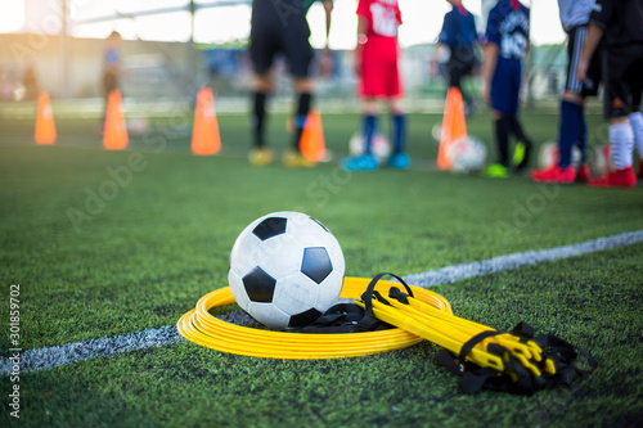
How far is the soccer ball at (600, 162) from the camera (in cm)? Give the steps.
Edge pixels: (600, 144), (600, 175)
Real size ≈ 29.4 cm
Size in the image = 175 − 144 = 31 px
Focal length ≈ 580 px
Distance from the camera = focal length × real size ÷ size in the image = 580 × 29.4 ÷ 31 = 550.1 cm
